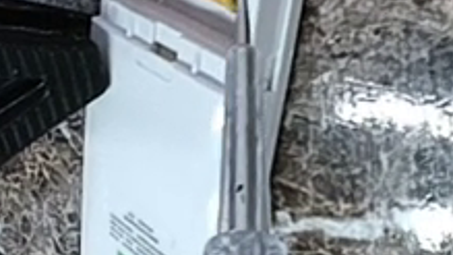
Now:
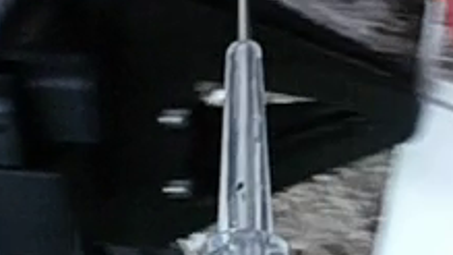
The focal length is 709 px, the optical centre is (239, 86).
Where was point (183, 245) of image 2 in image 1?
out of view
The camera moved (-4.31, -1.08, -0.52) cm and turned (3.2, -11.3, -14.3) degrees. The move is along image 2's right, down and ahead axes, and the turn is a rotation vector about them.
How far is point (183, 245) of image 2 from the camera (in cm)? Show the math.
Match in image 1: out of view, so can't triangulate
Depth by eye ≈ 31.8 cm
